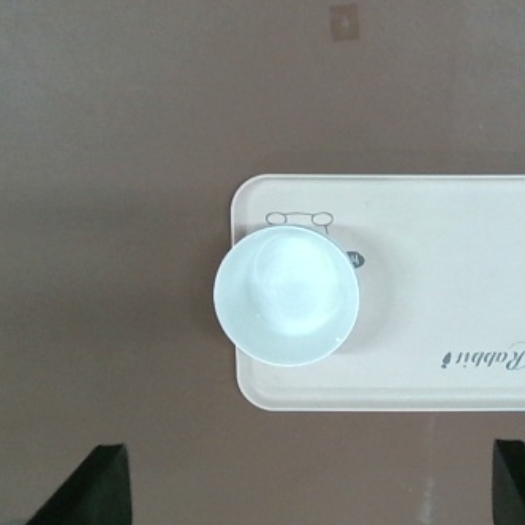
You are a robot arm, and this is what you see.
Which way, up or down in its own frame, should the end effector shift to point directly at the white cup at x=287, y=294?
Down
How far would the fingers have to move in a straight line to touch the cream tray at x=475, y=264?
Approx. 40.9 cm
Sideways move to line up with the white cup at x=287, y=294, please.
4.9 cm to the left
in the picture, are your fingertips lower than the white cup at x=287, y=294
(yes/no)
Yes
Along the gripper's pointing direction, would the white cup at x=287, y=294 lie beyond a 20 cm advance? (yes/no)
Yes
